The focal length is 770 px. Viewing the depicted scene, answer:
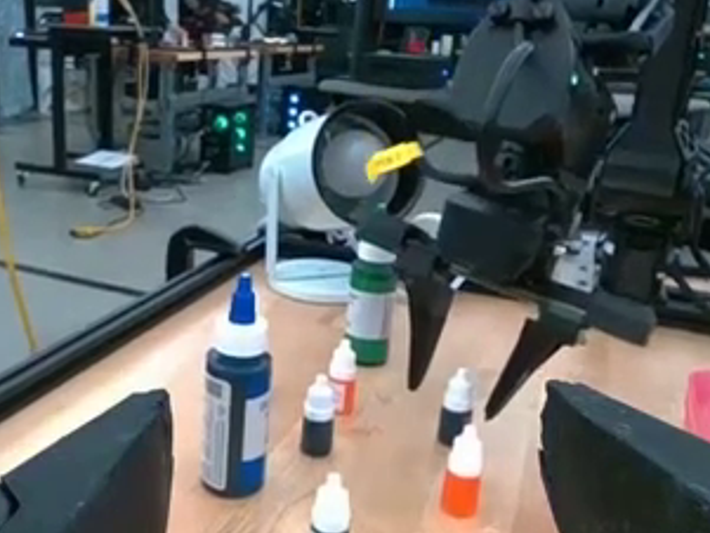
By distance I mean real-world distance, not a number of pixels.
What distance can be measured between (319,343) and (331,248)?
169mm

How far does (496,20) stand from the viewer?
39.5 cm

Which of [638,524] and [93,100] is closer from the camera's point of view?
[638,524]

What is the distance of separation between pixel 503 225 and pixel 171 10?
3.934 m

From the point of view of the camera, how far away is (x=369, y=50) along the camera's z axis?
1.173 metres

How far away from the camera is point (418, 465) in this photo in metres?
0.445

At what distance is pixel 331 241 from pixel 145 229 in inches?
101.95

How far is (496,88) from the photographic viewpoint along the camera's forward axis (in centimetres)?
37.2

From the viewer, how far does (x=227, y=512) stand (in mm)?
381

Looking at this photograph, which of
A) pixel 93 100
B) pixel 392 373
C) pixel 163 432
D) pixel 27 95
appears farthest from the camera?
pixel 27 95

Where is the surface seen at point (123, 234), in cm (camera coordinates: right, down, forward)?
(-96.1, -13.2, 308.9)

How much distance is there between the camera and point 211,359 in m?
0.378

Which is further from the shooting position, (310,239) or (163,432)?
(310,239)

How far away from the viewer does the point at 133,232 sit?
3136mm

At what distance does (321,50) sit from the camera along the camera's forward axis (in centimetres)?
447.8

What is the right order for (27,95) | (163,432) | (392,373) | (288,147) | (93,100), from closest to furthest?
1. (163,432)
2. (392,373)
3. (288,147)
4. (93,100)
5. (27,95)

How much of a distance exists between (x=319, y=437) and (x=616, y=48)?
0.272 meters

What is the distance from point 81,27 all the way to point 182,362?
126.29 inches

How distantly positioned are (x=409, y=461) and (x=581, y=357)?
0.227 meters

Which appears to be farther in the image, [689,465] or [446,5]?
[446,5]

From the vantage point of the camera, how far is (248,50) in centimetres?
387.8

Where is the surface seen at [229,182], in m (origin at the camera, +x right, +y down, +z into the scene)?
(-0.653, -0.432, 3.908)

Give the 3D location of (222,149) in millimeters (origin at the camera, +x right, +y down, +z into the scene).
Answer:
(-685, -599, 3883)
